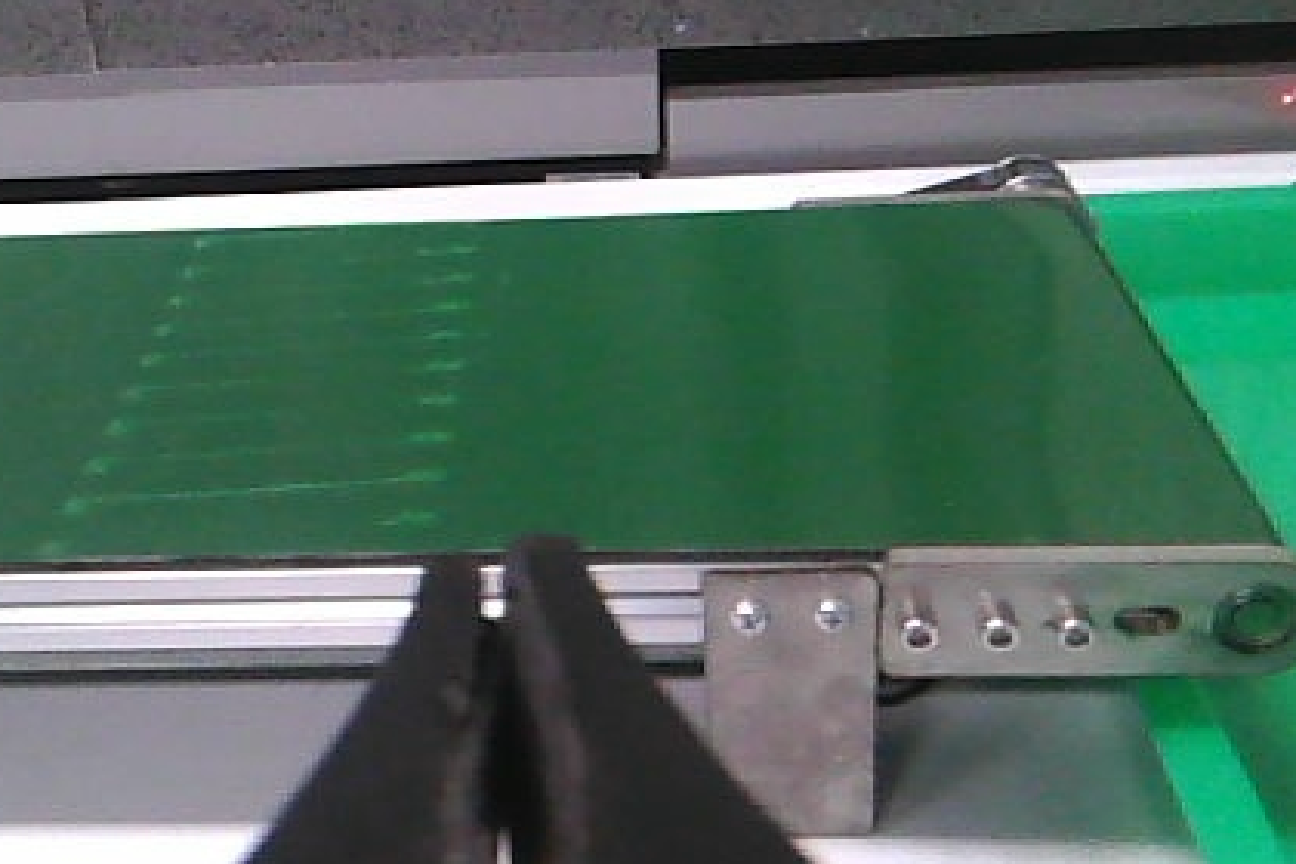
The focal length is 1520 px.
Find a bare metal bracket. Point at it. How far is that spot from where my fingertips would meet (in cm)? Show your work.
Where the fingertips would meet: pixel (526, 665), depth ≈ 11.7 cm
Bare metal bracket: pixel (788, 631), depth ≈ 29.8 cm
Ahead = object depth - fingertip depth = 29.8 - 11.7 = 18.1 cm
Right of the fingertips ≈ 5.6 cm
Down from the fingertips ≈ 4.3 cm
Straight-line distance = √(ahead² + right² + down²) = √(18.1² + 5.6² + 4.3²) = 19.4 cm
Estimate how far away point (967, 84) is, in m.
0.597
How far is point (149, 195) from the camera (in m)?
0.641
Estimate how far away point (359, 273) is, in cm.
40.9
